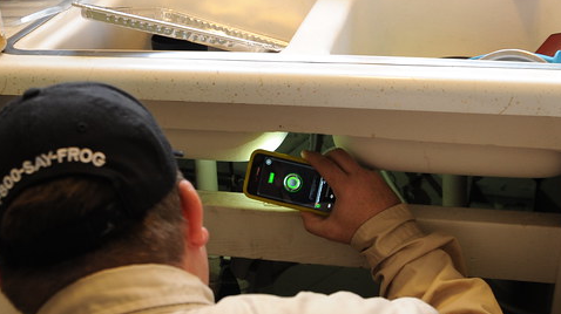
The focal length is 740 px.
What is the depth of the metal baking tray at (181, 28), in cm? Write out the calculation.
Opposite edges: (79, 3), (281, 51)
True size ≈ 30.4 cm
Size in the image = sqrt((281 - 79)^2 + (51 - 3)^2) = 208 px
Depth = focal length * true size / size in the image = 740 * 30.4 / 208 = 108.2 cm
